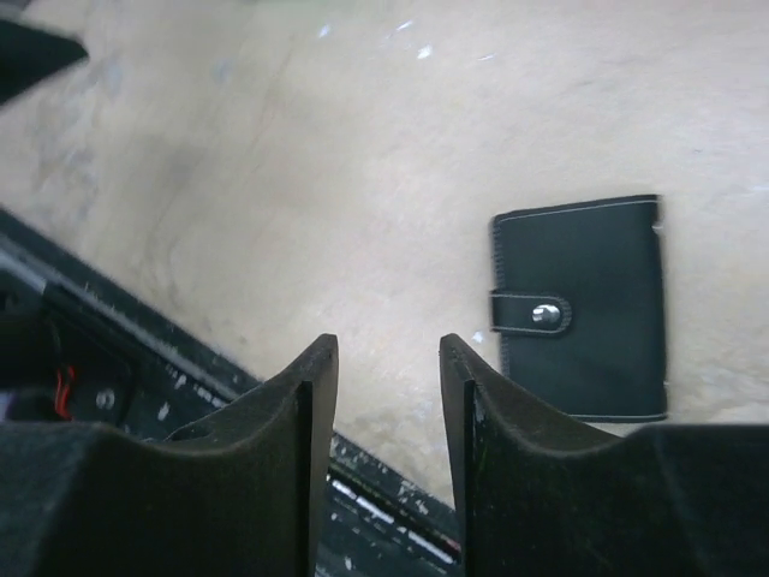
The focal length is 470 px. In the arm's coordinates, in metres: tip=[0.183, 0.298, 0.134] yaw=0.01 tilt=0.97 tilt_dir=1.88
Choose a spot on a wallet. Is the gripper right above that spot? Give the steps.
Wallet: pixel (578, 297)
Going straight down, the gripper lands at: (478, 325)
Gap right in the image ≈ 0.053 m
Gap up in the image ≈ 0.014 m
Image right, in the arm's axes = (cos(yaw), sin(yaw)) = (cos(0.01), sin(0.01)) = (1.000, 0.010)
Image up, in the arm's axes = (-sin(yaw), cos(yaw)) = (-0.010, 1.000)
Move = gap right × image right + gap up × image up = 0.053 × (1.000, 0.010) + 0.014 × (-0.010, 1.000) = (0.053, 0.015) m
New position = tip + move = (0.183, 0.298) + (0.053, 0.015) = (0.236, 0.313) m
Length of the move = √(0.053² + 0.015²) = 0.055 m
Lined up (within 0.02 m)? 0.055 ≥ 0.02, so no
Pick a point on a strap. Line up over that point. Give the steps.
Strap: pixel (519, 313)
Going straight down, the gripper lands at: (478, 325)
Gap right in the image ≈ 0.026 m
Gap up in the image ≈ 0.008 m
Image right, in the arm's axes = (cos(yaw), sin(yaw)) = (cos(0.01), sin(0.01)) = (1.000, 0.010)
Image up, in the arm's axes = (-sin(yaw), cos(yaw)) = (-0.010, 1.000)
Move = gap right × image right + gap up × image up = 0.026 × (1.000, 0.010) + 0.008 × (-0.010, 1.000) = (0.026, 0.008) m
New position = tip + move = (0.183, 0.298) + (0.026, 0.008) = (0.209, 0.306) m
Length of the move = √(0.026² + 0.008²) = 0.027 m
Lined up before moving (within 0.02 m)? 0.027 ≥ 0.02, so no
